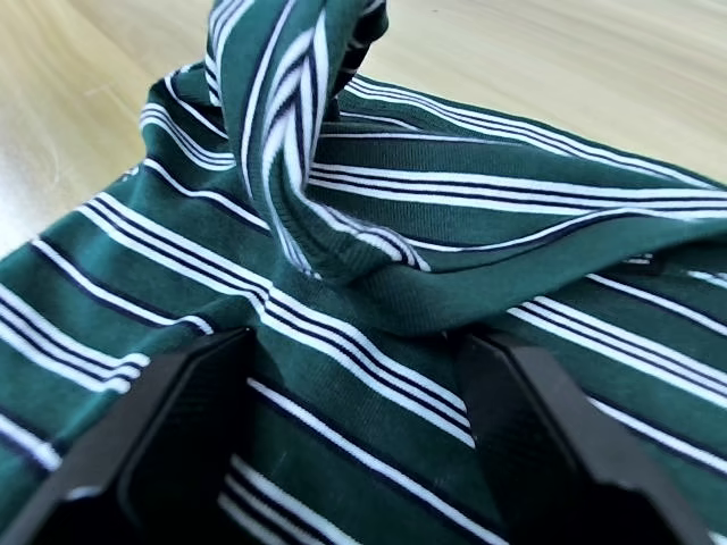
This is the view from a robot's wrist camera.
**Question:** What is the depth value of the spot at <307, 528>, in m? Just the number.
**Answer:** 0.077

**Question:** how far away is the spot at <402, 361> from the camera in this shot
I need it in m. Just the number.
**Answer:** 0.092

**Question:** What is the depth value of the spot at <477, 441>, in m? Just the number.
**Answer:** 0.081

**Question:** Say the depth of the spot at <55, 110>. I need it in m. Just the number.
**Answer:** 0.170

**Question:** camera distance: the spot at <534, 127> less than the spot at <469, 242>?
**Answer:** No.

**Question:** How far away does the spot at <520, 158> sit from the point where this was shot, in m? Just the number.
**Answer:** 0.118

